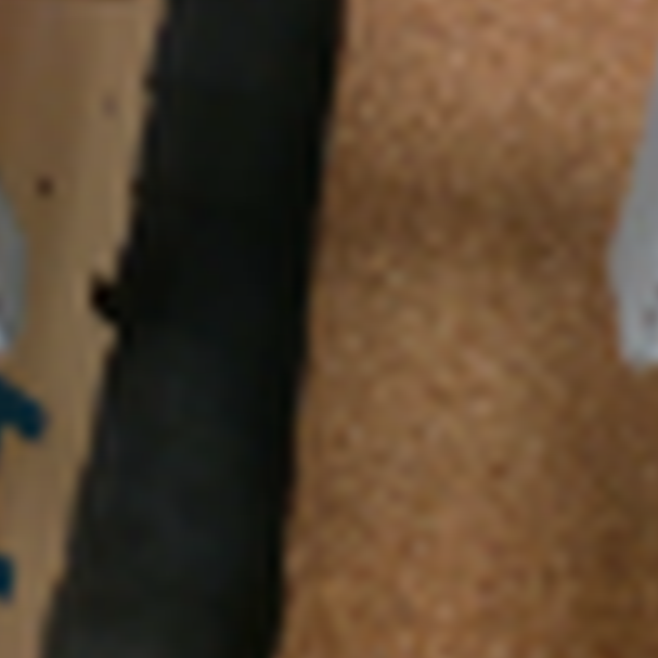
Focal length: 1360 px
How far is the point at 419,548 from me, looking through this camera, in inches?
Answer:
13.1 inches
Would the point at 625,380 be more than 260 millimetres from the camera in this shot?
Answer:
yes
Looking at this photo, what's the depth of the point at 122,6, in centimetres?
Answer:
32.9 centimetres
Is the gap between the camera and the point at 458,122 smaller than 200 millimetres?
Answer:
no
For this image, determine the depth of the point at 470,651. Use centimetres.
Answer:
31.9 centimetres
